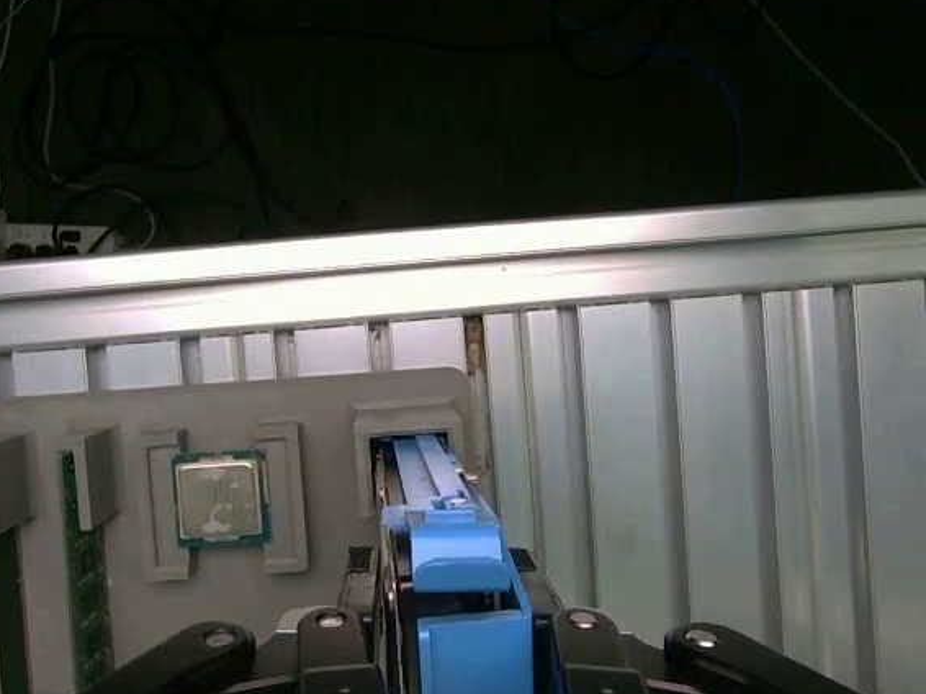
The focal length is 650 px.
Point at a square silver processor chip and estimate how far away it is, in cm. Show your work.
Position in the image: (218, 485)
Opposite edges: (218, 455), (222, 542)
Apparent size = √((222 − 218)² + (542 − 455)²) = 87 px
True size ≈ 3.4 cm
Distance = focal length × true size / apparent size = 650 × 3.4 / 87 = 25.4 cm
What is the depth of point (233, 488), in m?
0.252
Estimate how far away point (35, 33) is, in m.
1.089
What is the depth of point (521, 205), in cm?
109.9
